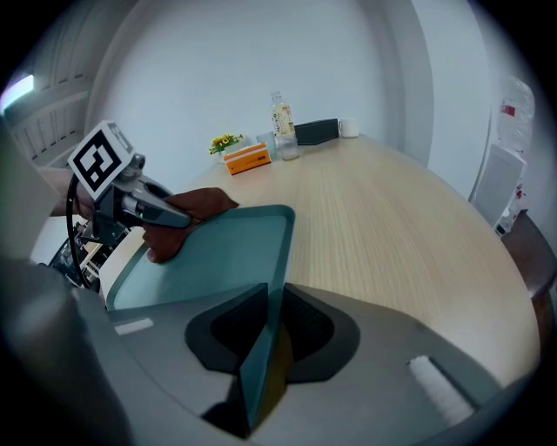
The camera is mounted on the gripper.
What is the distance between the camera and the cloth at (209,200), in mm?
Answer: 205 millimetres
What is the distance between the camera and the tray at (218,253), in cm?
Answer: 17 centimetres
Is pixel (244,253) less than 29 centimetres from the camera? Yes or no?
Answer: yes
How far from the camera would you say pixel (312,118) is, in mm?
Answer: 645 millimetres
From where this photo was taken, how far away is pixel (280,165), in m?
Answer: 0.39 metres
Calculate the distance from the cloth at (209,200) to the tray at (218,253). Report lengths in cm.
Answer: 9 centimetres
